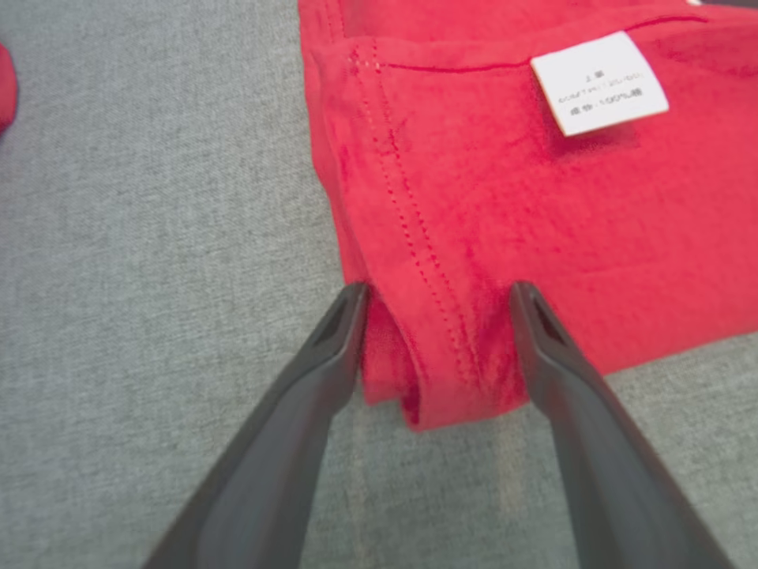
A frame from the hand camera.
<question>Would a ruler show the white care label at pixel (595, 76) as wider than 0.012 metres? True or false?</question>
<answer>true</answer>
